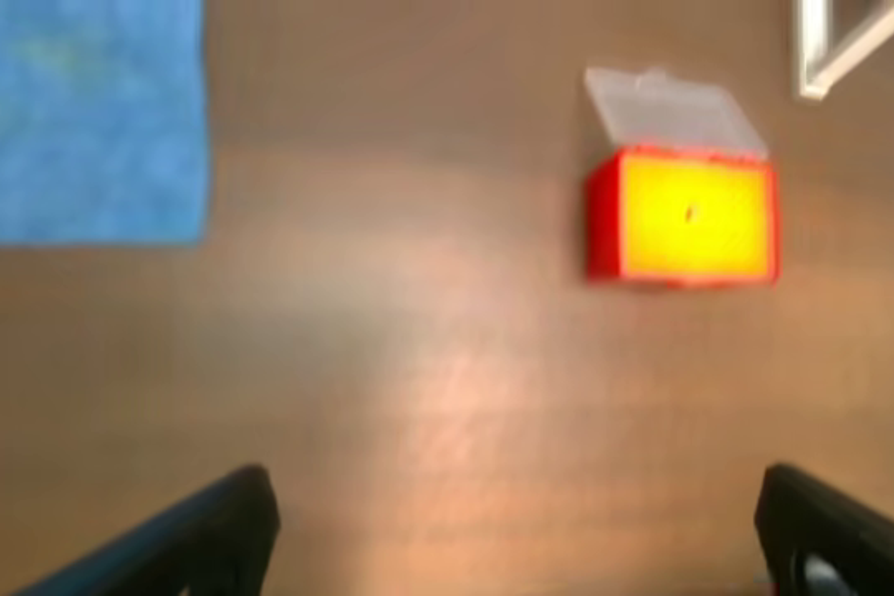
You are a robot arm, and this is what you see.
required TCP move to reach the blue cloth near (96, 138) - Left by 26 cm, up by 2 cm and forward by 24 cm
